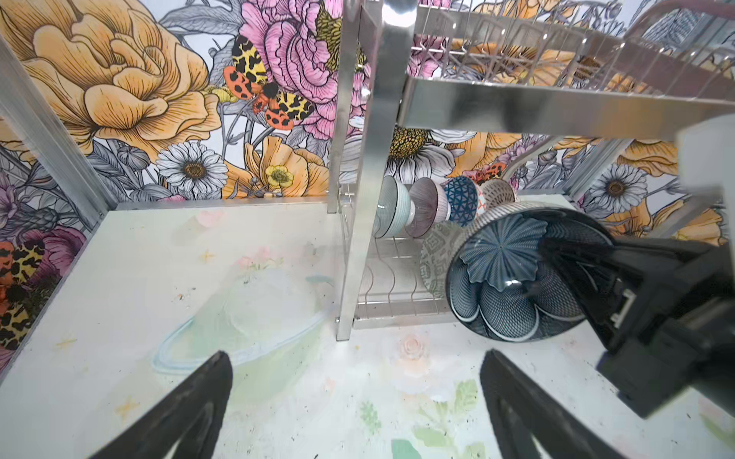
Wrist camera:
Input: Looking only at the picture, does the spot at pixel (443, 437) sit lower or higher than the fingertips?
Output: lower
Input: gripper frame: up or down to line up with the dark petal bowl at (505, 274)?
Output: down
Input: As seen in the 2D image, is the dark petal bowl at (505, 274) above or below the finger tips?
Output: above
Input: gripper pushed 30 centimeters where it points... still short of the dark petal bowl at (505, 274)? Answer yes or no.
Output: no
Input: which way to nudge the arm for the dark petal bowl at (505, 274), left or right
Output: right
